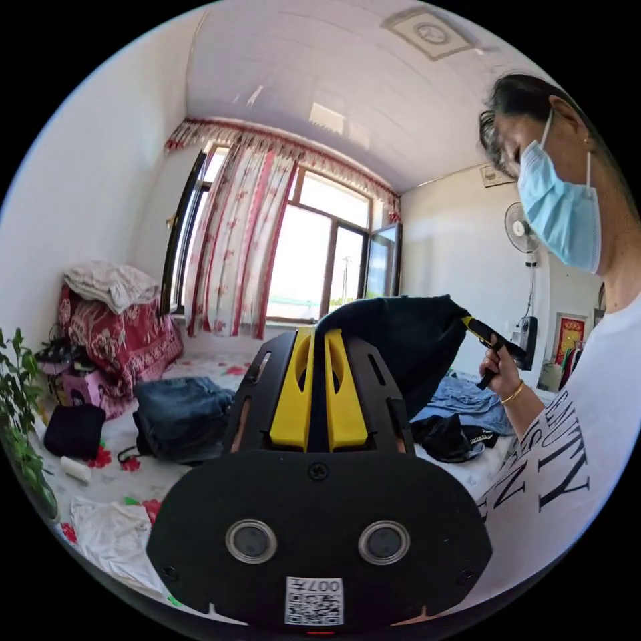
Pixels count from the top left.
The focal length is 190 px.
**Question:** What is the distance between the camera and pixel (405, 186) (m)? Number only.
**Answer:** 2.12

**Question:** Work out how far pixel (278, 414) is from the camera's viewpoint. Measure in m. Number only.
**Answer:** 0.07

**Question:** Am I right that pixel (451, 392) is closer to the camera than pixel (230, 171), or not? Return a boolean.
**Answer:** True

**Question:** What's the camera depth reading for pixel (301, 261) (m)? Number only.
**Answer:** 2.19

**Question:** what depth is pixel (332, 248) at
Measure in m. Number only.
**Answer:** 2.33

